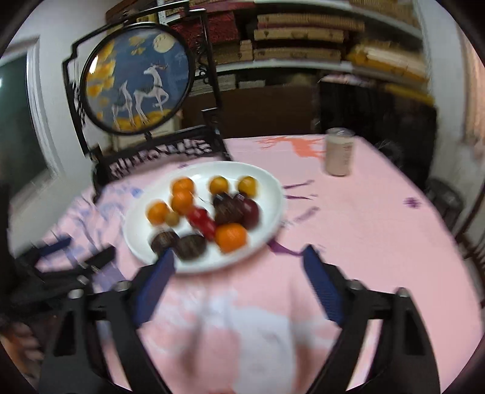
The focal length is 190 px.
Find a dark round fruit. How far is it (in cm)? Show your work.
Location: (250, 208)
Endpoints: (249, 229), (251, 199)
Span in the image = √((251 − 249)² + (229 − 199)²) = 30 px
Physical span ≈ 3.9 cm
Distance from the camera = focal length × physical span / span in the image = 190 × 3.9 / 30 = 24.7 cm
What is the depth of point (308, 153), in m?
0.445
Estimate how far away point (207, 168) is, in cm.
37.7
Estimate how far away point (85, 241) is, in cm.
26.8
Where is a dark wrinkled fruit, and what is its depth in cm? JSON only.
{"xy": [191, 246], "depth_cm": 20.7}
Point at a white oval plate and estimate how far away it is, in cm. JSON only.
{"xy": [138, 232], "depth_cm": 26.0}
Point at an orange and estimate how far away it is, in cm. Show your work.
Location: (231, 237)
Endpoints: (215, 241), (246, 233)
Span in the image = √((246 − 215)² + (241 − 233)²) = 32 px
Physical span ≈ 3.7 cm
Distance from the camera = focal length × physical span / span in the image = 190 × 3.7 / 32 = 22.0 cm
